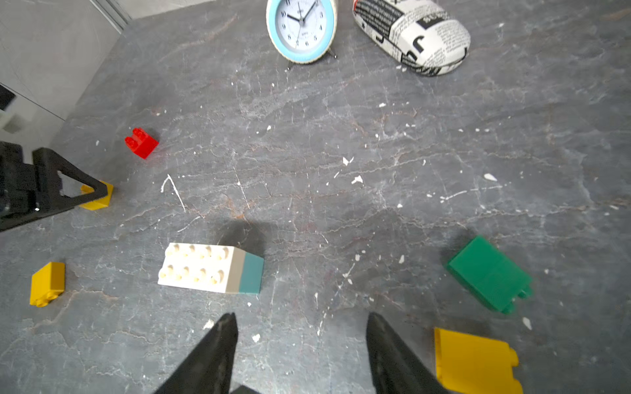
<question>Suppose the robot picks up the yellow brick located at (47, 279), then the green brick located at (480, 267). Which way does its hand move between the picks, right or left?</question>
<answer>right</answer>
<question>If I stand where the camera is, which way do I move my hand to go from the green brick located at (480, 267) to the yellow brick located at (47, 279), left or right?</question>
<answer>left</answer>
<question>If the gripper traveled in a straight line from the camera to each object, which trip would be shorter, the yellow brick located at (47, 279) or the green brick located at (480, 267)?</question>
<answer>the green brick</answer>
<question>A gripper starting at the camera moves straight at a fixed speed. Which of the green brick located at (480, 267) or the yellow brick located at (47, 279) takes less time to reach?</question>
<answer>the green brick</answer>
